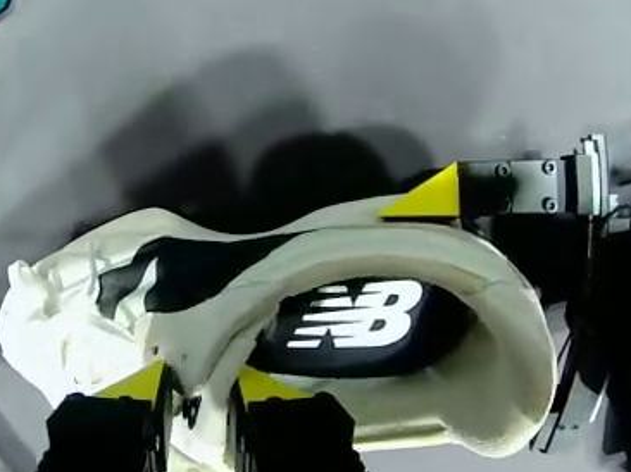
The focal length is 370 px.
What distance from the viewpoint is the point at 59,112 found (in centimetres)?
18.2

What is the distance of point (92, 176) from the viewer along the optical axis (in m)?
0.189

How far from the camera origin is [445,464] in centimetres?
21.5

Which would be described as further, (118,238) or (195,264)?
(118,238)

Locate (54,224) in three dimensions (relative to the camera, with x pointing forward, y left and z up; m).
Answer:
(0.197, 0.171, 0.007)

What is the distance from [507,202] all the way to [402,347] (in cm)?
7.3

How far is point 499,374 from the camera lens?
0.333 ft

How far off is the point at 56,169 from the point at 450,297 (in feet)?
0.781

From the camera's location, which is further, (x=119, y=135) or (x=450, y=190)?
(x=119, y=135)

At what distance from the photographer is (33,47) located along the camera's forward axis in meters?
0.173

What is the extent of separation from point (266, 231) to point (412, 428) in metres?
0.120

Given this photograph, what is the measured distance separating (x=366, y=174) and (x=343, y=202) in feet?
0.059

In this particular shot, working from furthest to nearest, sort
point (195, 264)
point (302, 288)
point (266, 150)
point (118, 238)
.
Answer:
point (266, 150), point (118, 238), point (195, 264), point (302, 288)

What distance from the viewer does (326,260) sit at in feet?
0.340

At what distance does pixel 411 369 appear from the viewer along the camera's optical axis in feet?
0.497

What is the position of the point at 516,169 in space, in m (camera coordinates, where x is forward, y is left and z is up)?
(0.124, -0.079, 0.024)

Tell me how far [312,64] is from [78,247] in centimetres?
15.3

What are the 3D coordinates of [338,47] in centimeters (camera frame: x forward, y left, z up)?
(17.0, -1.7, 9.5)

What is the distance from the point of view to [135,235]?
0.163 m

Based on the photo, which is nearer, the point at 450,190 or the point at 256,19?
the point at 450,190

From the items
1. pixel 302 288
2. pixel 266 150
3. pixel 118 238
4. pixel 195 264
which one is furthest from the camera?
pixel 266 150

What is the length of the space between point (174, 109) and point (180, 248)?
0.091 meters

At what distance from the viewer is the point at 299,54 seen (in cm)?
17.2
